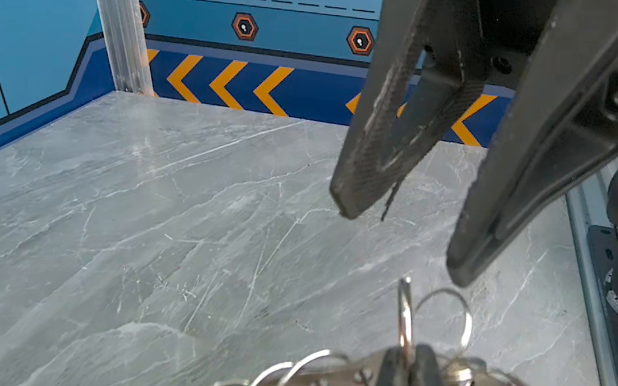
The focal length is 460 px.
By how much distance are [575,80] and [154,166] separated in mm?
598

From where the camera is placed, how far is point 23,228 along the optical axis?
0.550 metres

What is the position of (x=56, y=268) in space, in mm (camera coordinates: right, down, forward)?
(-220, 57, 498)

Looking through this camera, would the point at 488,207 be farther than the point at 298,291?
No

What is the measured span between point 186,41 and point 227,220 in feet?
1.340

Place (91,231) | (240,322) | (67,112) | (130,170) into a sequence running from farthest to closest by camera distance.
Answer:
(67,112) > (130,170) > (91,231) > (240,322)

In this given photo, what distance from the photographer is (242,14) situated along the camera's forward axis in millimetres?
755

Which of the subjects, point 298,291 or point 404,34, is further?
point 298,291

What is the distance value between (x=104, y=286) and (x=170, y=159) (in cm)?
20.8

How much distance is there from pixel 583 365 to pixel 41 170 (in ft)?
2.019

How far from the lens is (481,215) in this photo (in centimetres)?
9.5

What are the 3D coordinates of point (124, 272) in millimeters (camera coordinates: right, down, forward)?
(-159, 61, 486)

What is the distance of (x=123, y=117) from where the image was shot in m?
0.744

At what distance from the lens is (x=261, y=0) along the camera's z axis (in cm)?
72.9

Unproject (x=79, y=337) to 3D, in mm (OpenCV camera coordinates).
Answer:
(-169, 99, 432)

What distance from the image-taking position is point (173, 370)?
399mm

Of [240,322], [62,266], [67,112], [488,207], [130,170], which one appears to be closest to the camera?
[488,207]

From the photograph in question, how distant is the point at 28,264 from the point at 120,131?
249 millimetres

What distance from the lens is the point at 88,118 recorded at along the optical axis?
29.44 inches

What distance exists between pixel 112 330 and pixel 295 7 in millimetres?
478

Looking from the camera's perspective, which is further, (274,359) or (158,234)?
(158,234)

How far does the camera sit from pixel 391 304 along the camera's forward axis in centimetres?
42.5

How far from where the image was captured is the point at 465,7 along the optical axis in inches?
5.09
